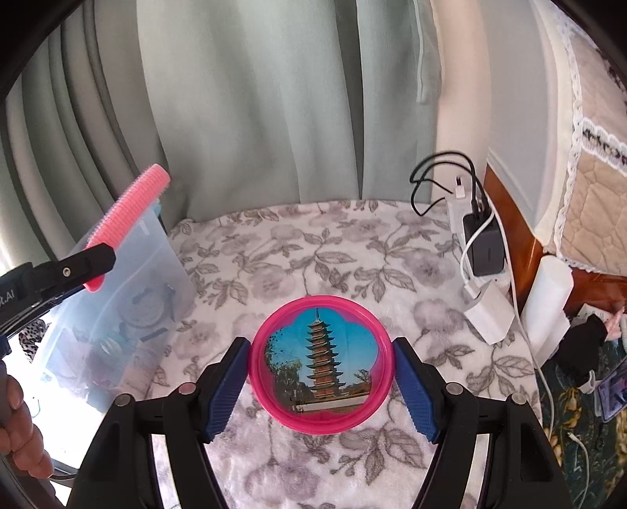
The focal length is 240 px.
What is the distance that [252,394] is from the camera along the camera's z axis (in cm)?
21.9

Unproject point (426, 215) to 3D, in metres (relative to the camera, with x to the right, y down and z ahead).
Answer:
(0.186, -0.104, 0.375)

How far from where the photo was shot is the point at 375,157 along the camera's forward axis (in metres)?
0.34

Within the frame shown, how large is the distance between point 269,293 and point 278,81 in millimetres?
307

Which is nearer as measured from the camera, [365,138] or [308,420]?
[308,420]

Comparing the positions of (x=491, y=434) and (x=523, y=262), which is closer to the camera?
(x=491, y=434)

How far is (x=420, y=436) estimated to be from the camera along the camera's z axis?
0.16m

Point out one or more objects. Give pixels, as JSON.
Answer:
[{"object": "pink round mirror", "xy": [320, 364]}]

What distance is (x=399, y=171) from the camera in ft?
1.18

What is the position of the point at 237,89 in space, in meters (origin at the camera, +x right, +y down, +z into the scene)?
(-0.125, -0.290, 0.277)

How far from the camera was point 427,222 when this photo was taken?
36.0cm

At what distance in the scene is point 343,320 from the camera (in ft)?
0.40

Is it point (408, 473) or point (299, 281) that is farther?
point (299, 281)

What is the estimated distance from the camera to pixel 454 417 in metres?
0.06

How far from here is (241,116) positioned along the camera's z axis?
31.2cm

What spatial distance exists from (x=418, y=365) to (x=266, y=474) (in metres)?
0.18

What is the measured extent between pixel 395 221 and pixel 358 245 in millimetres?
87

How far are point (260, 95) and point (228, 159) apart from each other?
0.13 metres
